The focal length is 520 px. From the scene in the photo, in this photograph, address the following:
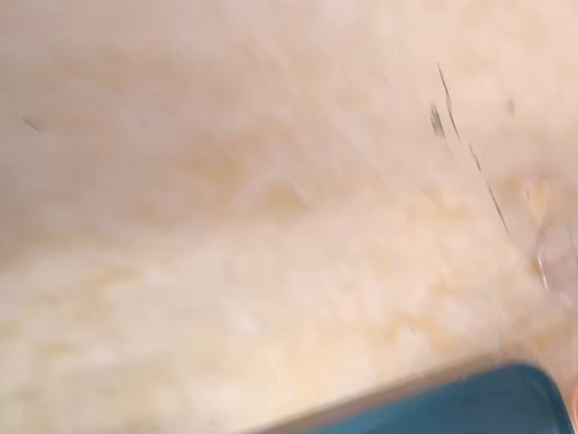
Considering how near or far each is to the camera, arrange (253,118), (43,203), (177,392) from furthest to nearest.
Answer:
(253,118) > (43,203) > (177,392)

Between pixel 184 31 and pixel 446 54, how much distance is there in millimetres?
203

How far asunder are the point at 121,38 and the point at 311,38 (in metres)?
0.125

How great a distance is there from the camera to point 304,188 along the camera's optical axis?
379 mm

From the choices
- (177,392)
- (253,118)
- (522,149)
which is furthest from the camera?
(522,149)

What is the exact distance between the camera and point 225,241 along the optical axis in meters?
0.357

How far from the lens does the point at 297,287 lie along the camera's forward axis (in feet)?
1.153

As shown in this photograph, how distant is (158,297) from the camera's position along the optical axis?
33.8cm

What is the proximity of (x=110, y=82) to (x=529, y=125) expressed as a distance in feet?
1.041

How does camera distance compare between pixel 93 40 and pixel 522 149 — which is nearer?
pixel 93 40

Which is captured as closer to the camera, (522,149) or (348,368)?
(348,368)

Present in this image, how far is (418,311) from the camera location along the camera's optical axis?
0.355 m

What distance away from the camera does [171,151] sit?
0.376m

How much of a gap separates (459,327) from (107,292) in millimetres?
221

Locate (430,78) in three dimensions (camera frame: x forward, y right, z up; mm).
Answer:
(436, 119, 108)

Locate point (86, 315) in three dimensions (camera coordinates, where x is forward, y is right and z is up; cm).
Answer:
(33.0, -10.6, -5.4)

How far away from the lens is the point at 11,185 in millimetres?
354

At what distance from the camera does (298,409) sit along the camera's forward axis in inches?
12.63

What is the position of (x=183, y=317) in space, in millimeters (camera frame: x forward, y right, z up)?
(335, -58, -57)

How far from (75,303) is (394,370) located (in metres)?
0.187

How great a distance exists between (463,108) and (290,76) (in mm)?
141

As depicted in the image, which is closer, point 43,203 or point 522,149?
point 43,203

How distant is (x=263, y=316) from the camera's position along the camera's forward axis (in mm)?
341
